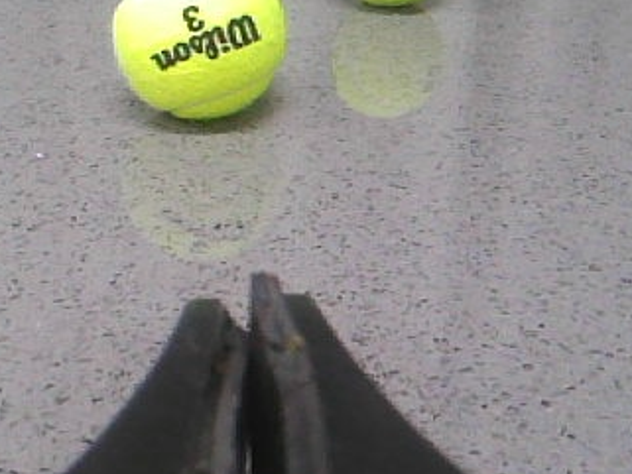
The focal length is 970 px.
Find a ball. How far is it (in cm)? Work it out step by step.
Position in the image: (199, 16)
Edges: (113, 32), (284, 32)
Span in pixels = 284 - 113 = 171 px
True span ~ 6.4 cm
Depth = focal length * true span / span in pixels = 970 * 6.4 / 171 = 36.3 cm
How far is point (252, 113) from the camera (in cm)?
39.1
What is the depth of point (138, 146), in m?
0.361
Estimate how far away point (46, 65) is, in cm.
44.0
